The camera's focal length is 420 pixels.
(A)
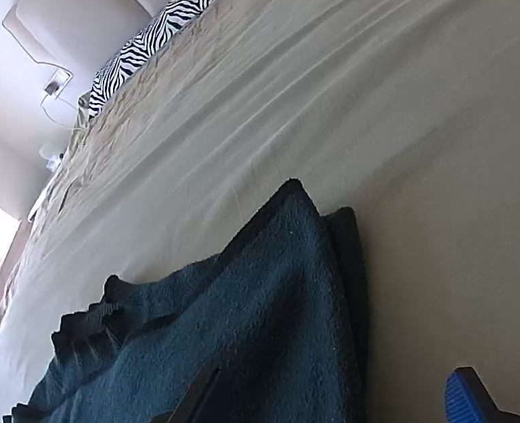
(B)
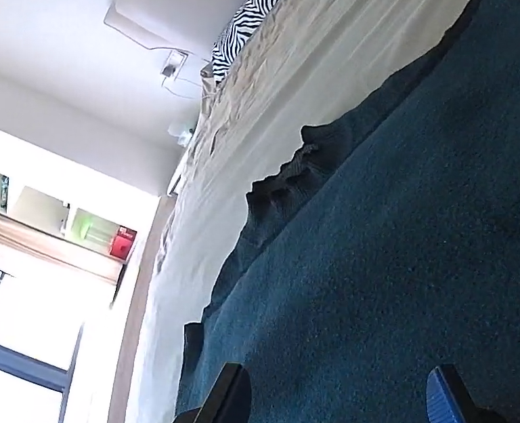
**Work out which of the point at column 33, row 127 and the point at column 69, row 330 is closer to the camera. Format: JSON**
{"estimate": "point at column 33, row 127"}

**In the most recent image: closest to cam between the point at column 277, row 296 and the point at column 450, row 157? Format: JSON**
{"estimate": "point at column 450, row 157"}

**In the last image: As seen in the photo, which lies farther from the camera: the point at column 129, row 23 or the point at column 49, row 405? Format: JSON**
{"estimate": "point at column 49, row 405"}

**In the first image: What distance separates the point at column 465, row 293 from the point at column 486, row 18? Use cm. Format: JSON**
{"estimate_cm": 21.0}

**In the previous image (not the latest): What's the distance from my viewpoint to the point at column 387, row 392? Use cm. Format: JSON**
{"estimate_cm": 14.4}

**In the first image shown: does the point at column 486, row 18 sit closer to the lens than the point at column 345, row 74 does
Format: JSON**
{"estimate": true}

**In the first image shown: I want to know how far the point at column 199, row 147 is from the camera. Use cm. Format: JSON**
{"estimate_cm": 44.3}

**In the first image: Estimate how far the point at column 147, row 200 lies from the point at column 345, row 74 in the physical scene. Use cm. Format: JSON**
{"estimate_cm": 26.0}

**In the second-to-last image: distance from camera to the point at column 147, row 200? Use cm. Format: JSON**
{"estimate_cm": 46.3}

